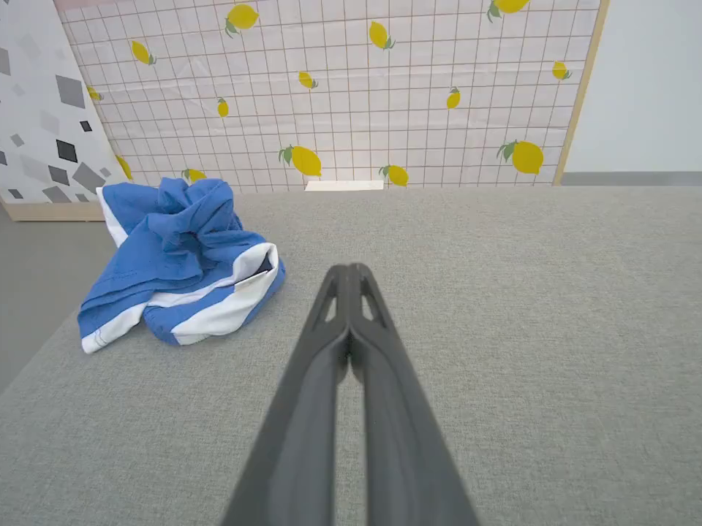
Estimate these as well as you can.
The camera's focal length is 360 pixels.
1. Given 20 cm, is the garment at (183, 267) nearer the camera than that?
no
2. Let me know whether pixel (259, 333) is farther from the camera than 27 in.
no
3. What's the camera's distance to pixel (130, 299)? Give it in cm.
Roughly 29.6 cm from the viewpoint.
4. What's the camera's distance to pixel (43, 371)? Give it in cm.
Its depth is about 29.2 cm.
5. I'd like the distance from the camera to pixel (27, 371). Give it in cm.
It's roughly 30.2 cm from the lens.
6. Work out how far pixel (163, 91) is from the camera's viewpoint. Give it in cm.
88.4 cm from the camera.
